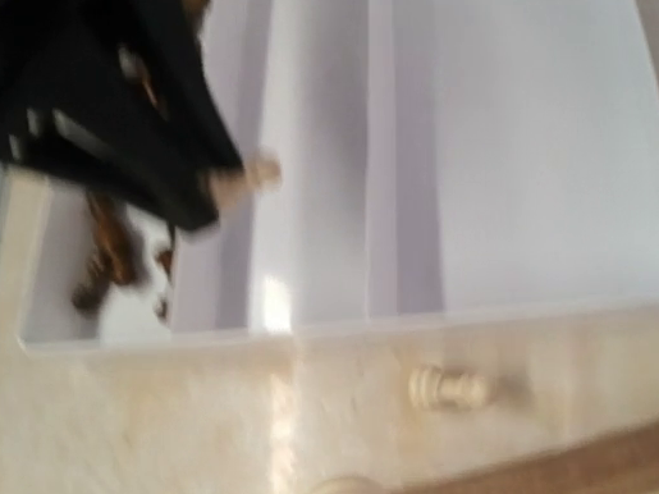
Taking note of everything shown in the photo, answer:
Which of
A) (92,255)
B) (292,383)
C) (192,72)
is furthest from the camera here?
(92,255)

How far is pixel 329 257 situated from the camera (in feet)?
0.869

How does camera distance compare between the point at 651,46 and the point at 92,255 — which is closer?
the point at 651,46

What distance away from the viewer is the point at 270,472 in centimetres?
24.4

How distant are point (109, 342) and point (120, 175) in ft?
0.411

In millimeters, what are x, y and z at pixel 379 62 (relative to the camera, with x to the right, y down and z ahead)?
(23, -84, 292)

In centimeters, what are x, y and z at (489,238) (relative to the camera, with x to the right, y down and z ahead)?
(6.0, -0.3, 24.1)

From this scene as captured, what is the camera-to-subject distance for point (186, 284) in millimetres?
263

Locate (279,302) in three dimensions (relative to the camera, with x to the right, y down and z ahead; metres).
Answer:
(-0.021, 0.023, 0.267)

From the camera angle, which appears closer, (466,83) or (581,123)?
(581,123)

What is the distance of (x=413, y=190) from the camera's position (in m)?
0.261

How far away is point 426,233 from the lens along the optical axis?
9.92 inches

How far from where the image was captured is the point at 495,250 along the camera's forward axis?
0.238 metres

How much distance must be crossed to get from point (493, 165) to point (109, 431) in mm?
203

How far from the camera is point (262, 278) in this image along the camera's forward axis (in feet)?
0.902

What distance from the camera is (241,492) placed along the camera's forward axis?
246mm

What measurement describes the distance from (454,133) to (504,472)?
0.137 metres

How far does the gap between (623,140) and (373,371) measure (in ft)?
0.424

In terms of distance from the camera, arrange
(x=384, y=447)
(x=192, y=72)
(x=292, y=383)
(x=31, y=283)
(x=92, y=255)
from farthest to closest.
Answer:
(x=92, y=255) → (x=31, y=283) → (x=292, y=383) → (x=384, y=447) → (x=192, y=72)

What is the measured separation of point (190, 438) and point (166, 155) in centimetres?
13.2

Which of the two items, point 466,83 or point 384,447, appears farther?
point 466,83

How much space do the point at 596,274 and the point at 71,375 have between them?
0.790 ft

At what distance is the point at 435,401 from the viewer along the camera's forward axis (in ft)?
0.705
